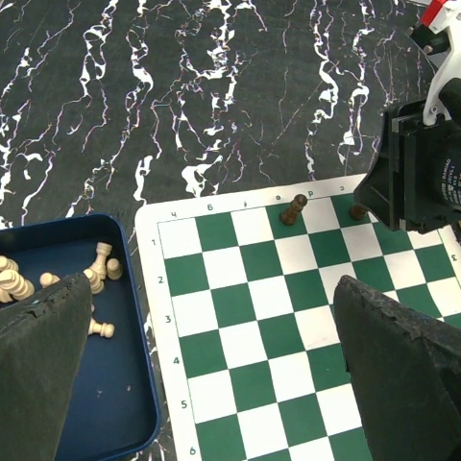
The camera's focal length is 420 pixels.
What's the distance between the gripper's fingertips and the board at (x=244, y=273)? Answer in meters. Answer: Approximately 0.252 meters.
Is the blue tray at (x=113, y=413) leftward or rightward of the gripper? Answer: Left.
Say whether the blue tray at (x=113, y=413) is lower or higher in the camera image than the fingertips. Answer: Lower.
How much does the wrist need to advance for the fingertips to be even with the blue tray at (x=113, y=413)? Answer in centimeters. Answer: Approximately 2.3 centimeters.
